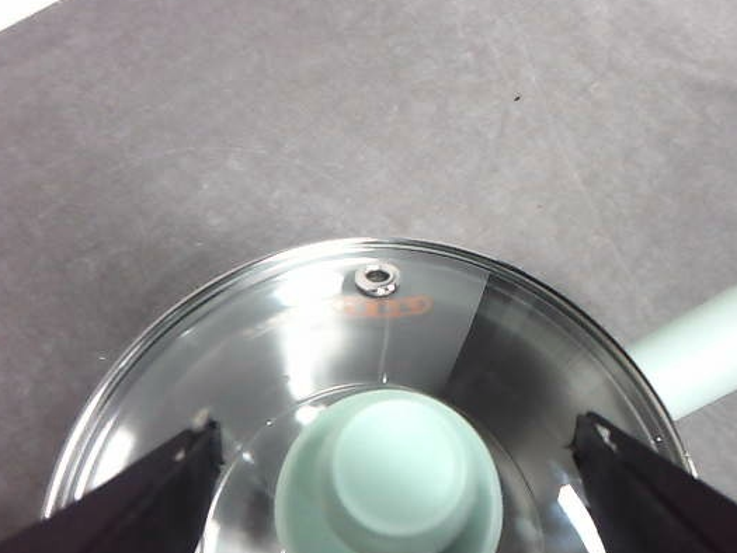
Q1. which of pixel (350,452) and pixel (211,309) does the camera see from farther away
A1. Pixel (211,309).

Q2. Find the distance between pixel (121,222) and the camera.
A2. 14.4 inches.

Q3. From the camera, how far is pixel (487,491)?
A3. 5.1 inches.

